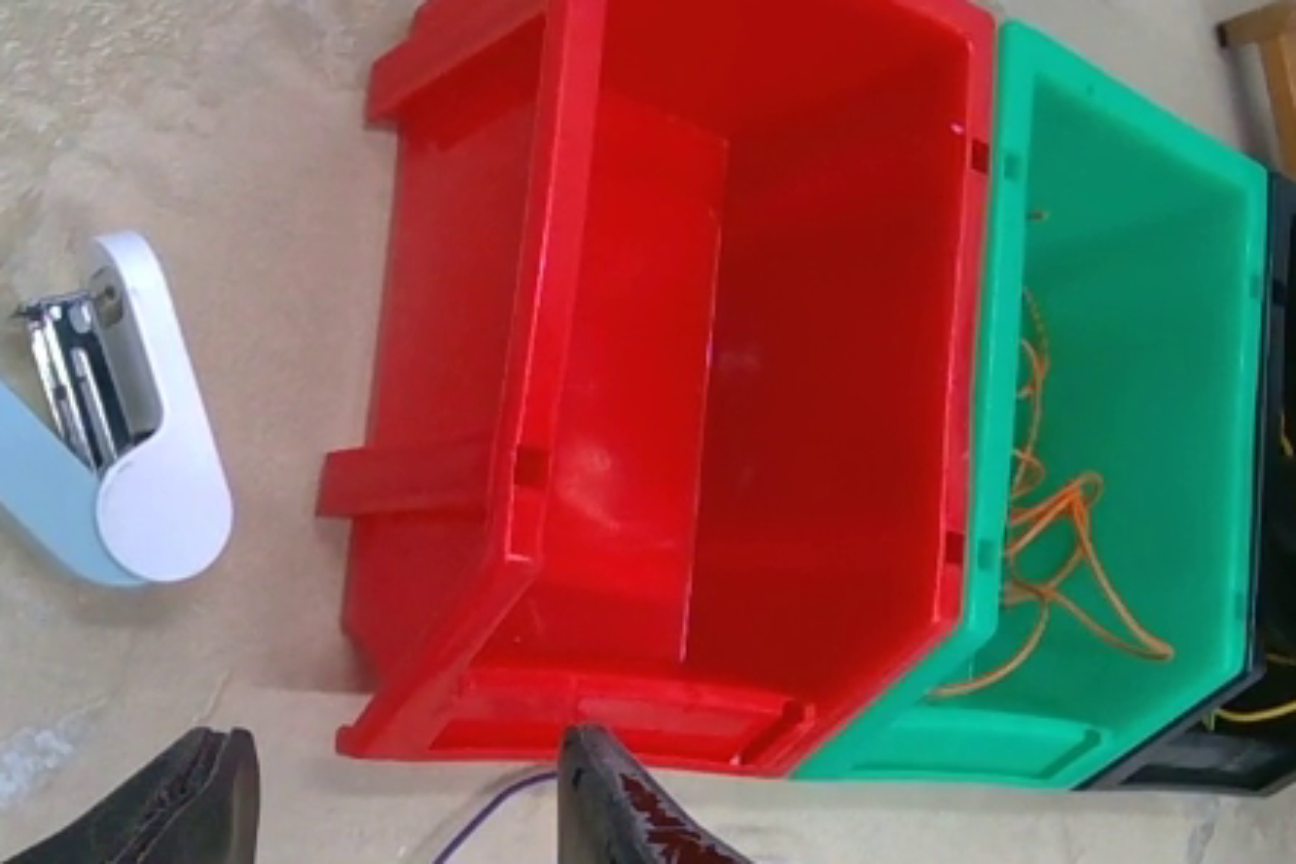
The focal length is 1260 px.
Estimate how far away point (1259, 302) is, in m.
0.343
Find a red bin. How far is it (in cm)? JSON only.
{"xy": [652, 480], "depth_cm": 32.8}
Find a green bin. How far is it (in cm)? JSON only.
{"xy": [1125, 197], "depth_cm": 34.7}
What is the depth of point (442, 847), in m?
0.294
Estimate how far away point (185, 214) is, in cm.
26.2
